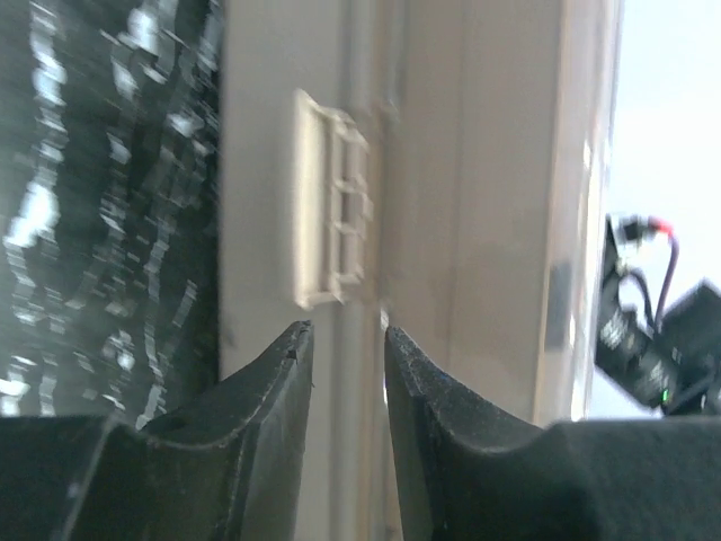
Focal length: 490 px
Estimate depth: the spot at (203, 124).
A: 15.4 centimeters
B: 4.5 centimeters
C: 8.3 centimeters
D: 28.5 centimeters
D
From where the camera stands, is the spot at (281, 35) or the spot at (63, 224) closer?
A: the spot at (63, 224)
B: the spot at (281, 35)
A
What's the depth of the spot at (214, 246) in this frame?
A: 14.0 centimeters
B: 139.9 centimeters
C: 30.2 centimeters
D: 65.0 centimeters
C
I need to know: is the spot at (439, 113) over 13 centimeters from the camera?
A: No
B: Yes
B
